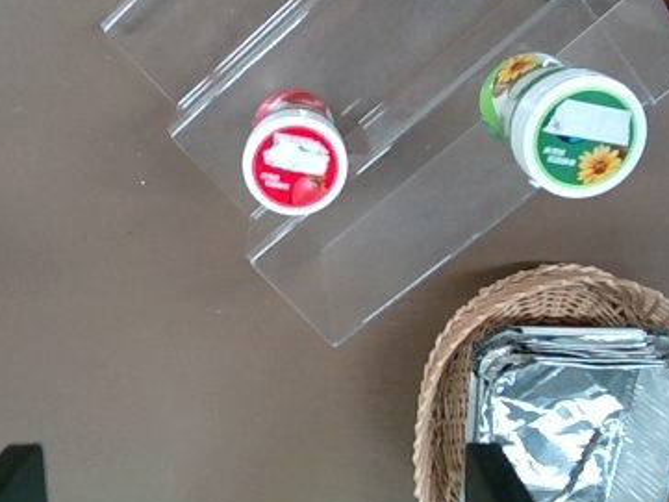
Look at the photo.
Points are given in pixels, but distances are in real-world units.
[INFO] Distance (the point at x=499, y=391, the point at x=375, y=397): 12.7 cm.
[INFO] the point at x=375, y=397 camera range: 63.0 cm.
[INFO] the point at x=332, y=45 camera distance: 51.1 cm.
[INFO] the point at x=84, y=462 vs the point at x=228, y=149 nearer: The point at x=228, y=149.
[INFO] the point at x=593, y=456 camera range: 60.1 cm.
